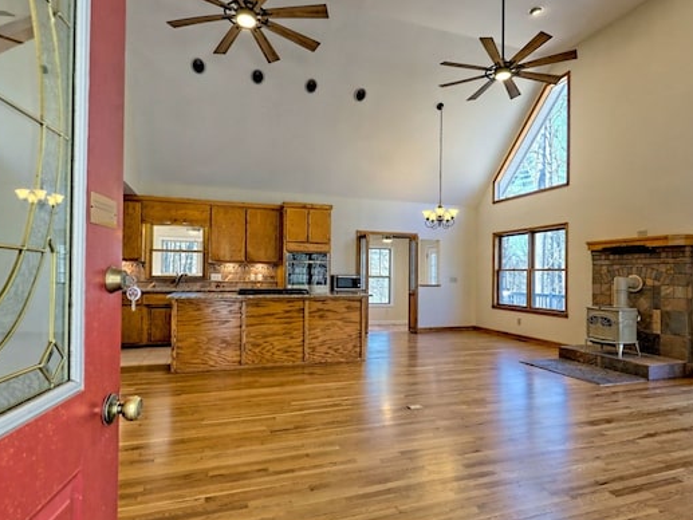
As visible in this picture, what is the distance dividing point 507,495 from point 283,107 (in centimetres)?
633

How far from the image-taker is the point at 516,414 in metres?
3.76

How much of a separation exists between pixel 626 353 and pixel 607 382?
4.00 feet

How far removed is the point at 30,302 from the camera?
777 mm

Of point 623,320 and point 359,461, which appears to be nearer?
point 359,461

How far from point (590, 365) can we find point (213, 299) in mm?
5130

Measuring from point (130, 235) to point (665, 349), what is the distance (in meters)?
8.23

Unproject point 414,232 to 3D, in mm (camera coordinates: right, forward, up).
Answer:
(1523, 9358, 605)

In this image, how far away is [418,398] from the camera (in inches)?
169

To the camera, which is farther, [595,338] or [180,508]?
[595,338]

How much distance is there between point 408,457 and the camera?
2.91m

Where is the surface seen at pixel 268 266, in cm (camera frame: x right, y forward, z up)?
(-147, 829, -12)

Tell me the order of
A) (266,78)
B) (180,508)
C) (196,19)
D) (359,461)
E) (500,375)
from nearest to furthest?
(180,508)
(359,461)
(196,19)
(500,375)
(266,78)

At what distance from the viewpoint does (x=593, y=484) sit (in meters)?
2.50

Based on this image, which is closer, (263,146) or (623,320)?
(623,320)

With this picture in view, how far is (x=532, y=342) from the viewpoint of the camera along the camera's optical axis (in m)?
7.75

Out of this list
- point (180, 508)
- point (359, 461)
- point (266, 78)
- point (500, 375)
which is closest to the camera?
point (180, 508)

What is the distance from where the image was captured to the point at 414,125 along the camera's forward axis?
25.2 ft

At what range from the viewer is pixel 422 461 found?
284 cm

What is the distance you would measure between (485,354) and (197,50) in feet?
20.2

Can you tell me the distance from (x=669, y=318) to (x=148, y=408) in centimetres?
625

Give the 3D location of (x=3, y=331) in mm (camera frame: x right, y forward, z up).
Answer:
(-551, 719, -116)

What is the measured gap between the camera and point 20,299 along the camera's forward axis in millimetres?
757
